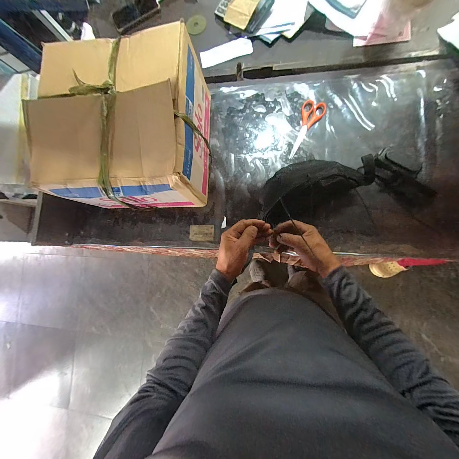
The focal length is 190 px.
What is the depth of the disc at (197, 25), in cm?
66.1
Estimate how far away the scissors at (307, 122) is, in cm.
57.2
